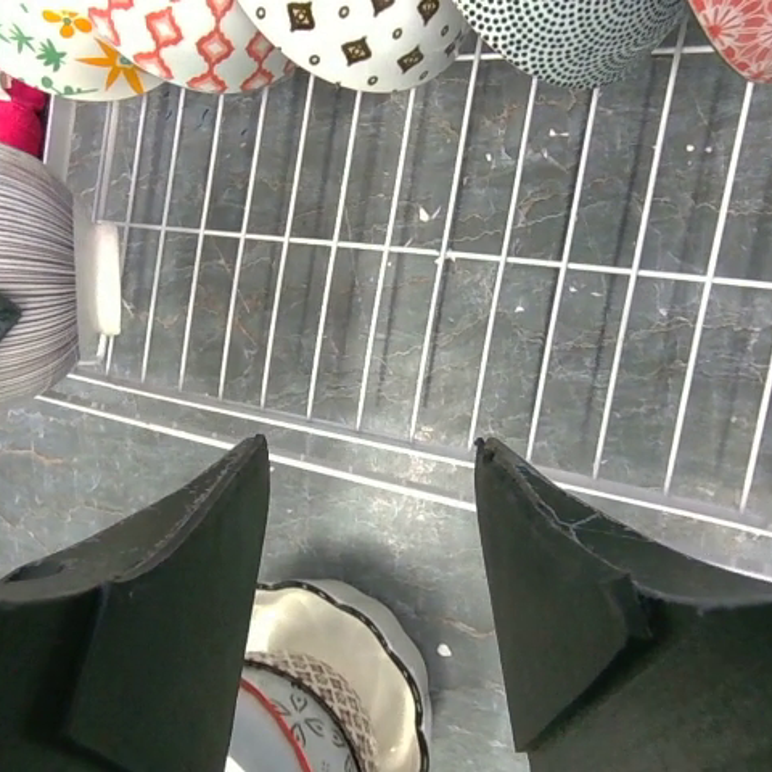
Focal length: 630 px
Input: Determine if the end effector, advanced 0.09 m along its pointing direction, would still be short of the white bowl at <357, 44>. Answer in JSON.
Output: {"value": true}
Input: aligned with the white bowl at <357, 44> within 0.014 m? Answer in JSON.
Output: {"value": false}
